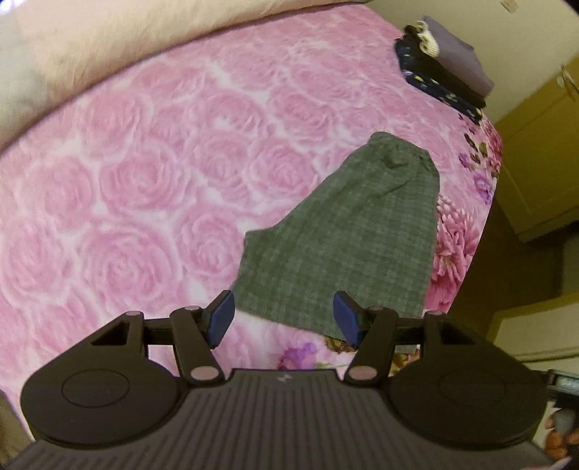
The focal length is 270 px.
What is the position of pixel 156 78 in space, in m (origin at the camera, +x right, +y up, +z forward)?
(-0.235, 0.274, 0.404)

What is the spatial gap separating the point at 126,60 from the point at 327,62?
447 millimetres

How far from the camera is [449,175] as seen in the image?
0.526m

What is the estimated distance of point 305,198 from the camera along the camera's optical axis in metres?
0.388

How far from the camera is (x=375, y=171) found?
1.362 ft

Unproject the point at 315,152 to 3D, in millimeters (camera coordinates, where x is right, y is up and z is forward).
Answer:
(52, 124, 435)

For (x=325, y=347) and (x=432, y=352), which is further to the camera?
(x=325, y=347)

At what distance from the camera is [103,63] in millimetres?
334

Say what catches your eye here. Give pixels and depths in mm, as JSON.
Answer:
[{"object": "pink rose-patterned bedspread", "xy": [127, 188], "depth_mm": 331}, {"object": "long pale pillow", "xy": [109, 47], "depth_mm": 324}]

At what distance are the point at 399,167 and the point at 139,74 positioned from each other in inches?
20.04

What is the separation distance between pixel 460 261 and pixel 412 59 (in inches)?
22.29

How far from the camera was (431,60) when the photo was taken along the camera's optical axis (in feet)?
1.800

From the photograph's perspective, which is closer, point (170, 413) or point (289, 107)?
point (170, 413)

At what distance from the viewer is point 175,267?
31.5 cm

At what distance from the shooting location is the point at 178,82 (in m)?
0.414

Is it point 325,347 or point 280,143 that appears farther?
point 280,143

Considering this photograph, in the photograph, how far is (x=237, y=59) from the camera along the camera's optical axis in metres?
0.473

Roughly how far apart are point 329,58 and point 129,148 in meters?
0.503
